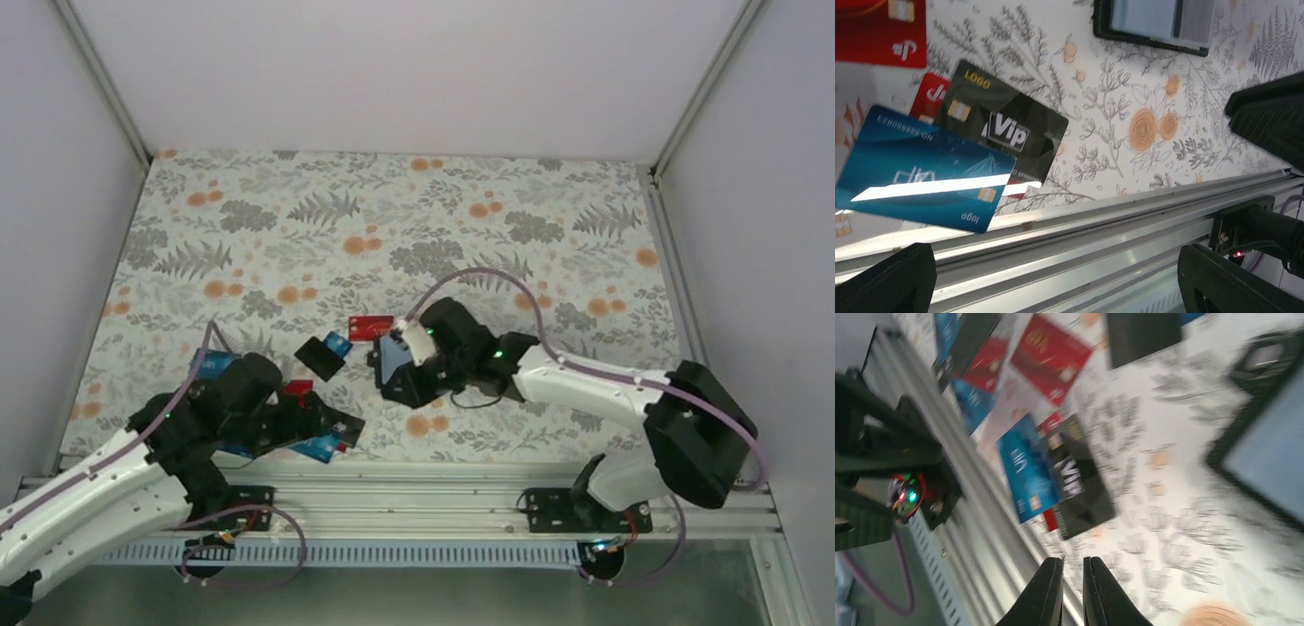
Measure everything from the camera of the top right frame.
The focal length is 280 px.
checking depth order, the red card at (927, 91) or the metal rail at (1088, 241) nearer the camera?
red card
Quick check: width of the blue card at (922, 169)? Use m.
0.053
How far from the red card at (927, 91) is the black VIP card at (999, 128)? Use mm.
46
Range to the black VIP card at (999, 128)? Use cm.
17.4
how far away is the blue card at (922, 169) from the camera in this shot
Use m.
0.152
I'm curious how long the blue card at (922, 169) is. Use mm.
85
